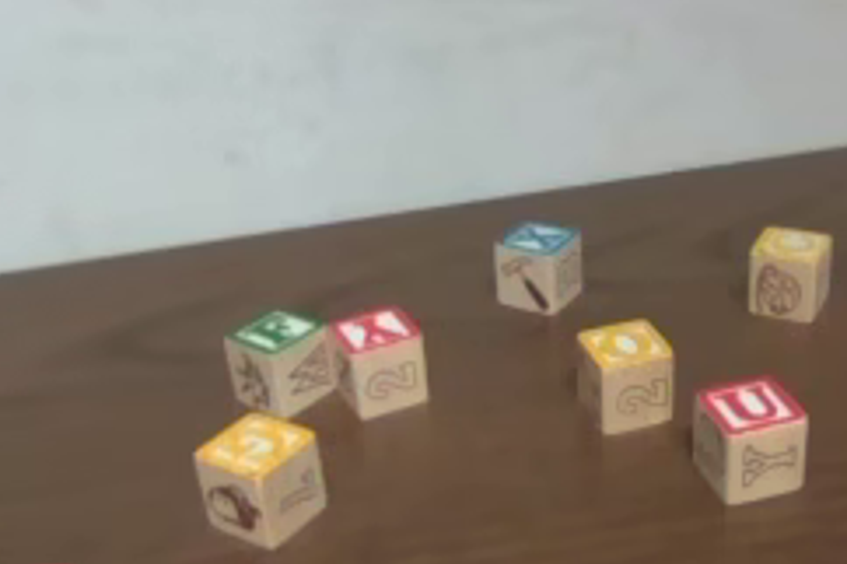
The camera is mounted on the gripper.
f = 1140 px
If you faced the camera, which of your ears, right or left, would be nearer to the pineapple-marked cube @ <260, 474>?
right

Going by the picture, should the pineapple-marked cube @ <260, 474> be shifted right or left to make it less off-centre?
right

